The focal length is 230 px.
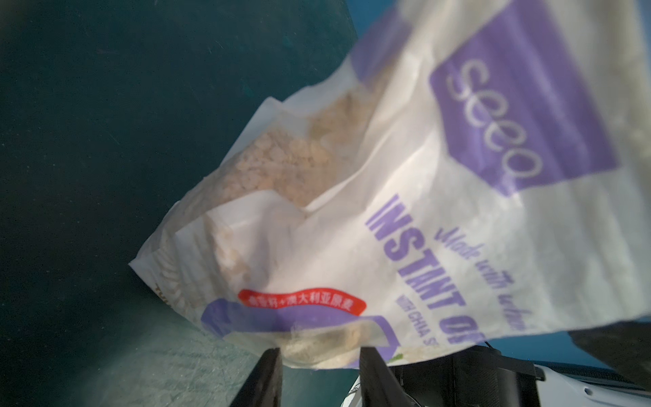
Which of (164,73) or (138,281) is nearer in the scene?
(138,281)

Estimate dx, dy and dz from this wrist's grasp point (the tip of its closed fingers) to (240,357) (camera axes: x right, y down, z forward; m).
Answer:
(-0.064, 0.051, 0.087)

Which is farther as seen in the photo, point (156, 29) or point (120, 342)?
point (156, 29)

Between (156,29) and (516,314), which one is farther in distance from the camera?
(156,29)

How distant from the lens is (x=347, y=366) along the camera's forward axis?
101 millimetres

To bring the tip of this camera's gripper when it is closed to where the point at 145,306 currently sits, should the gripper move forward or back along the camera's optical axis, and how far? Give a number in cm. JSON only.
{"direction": "forward", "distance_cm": 5.0}

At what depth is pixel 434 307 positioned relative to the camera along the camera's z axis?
79 mm

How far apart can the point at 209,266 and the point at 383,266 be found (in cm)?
6.4

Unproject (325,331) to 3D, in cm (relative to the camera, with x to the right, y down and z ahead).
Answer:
(0.2, 3.9, 8.8)

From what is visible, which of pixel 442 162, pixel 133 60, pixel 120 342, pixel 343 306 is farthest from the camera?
pixel 133 60

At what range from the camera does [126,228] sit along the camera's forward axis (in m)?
0.146

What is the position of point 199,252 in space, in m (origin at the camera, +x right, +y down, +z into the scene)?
(-0.046, 0.011, 0.087)

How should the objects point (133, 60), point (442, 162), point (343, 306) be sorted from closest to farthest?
1. point (442, 162)
2. point (343, 306)
3. point (133, 60)

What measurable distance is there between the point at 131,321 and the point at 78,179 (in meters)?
0.085

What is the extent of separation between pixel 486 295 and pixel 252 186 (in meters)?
0.081

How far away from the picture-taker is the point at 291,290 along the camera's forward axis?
0.251ft

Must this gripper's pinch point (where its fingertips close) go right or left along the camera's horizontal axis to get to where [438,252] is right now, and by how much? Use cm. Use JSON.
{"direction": "right", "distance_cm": 3.3}

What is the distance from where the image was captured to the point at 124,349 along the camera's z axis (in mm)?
135

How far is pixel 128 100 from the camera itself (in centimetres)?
15.9

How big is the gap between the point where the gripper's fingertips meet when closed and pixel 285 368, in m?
0.140

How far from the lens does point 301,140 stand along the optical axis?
68mm

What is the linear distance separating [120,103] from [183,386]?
18.4 centimetres

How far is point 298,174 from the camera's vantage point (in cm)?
6.9

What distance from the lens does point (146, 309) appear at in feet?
0.476

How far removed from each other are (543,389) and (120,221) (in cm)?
40.1

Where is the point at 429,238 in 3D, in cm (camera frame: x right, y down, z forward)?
(3.0, 0.5, 6.3)

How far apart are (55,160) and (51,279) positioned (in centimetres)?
6.2
